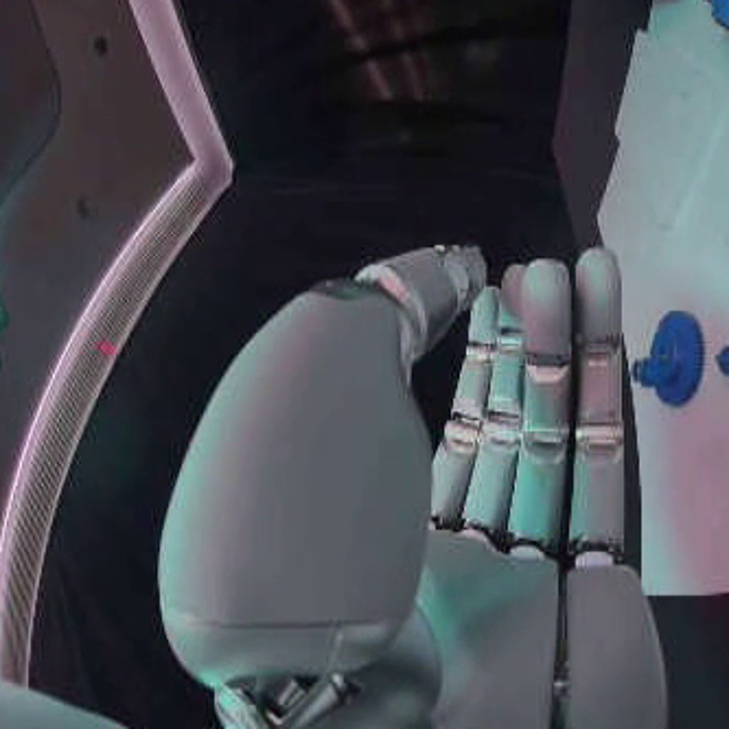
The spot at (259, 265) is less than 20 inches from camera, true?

no

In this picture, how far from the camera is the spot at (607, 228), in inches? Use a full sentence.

Seen from the camera, the spot at (607, 228) lies at a depth of 12.1 inches.

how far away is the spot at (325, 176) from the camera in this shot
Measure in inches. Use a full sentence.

The distance from the camera to the spot at (325, 176) is 46.2 inches.

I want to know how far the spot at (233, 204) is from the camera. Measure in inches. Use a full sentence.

The camera sees the spot at (233, 204) at a depth of 51.5 inches.

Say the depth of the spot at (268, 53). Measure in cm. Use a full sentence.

From where the picture was taken, the spot at (268, 53) is about 97.1 centimeters away.

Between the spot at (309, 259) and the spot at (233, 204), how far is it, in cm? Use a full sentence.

The vector from the spot at (233, 204) to the spot at (309, 259) has a length of 63.9 centimeters.

